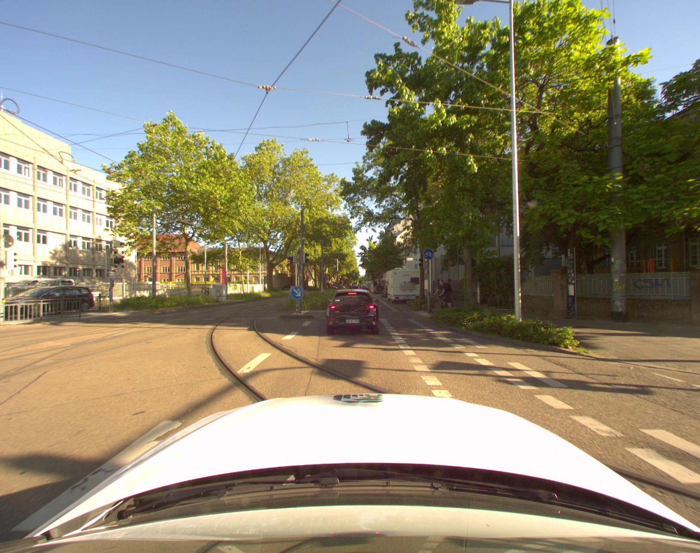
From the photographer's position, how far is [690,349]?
6.77 meters

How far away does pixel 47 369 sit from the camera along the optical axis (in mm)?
5865

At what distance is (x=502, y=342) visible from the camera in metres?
8.38

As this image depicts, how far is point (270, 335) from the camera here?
958 cm

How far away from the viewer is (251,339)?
893 centimetres

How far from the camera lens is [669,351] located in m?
6.69

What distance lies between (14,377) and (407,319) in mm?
12519

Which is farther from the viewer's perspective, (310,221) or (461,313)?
(310,221)

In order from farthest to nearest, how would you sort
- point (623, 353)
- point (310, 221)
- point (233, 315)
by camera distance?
point (310, 221) → point (233, 315) → point (623, 353)

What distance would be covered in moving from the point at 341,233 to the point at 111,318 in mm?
33389

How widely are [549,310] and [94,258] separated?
67.7 m

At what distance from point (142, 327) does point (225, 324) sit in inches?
126

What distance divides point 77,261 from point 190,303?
43131 mm

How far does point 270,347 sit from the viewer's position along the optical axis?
7.60 meters

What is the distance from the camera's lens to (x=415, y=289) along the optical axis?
2417 centimetres

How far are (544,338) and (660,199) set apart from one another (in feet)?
22.1

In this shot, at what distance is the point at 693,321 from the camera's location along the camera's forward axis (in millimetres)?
9715

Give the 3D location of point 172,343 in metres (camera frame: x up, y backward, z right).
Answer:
(-1.82, -8.33, -4.85)

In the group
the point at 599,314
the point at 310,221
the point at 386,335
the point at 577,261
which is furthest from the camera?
the point at 310,221

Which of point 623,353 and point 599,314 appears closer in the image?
point 623,353

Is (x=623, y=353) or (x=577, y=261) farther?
(x=577, y=261)

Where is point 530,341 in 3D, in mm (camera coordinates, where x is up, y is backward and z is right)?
(-1690, -7853, 4758)

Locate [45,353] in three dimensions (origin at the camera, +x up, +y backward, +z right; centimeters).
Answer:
(-185, -742, -740)
